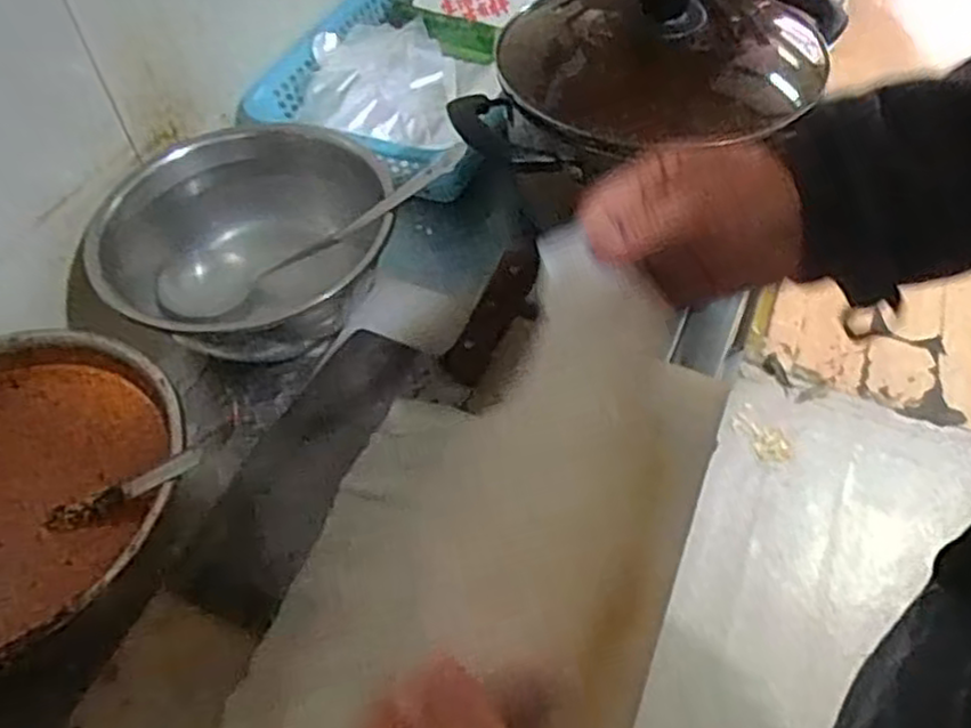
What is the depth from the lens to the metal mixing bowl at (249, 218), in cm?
62.2
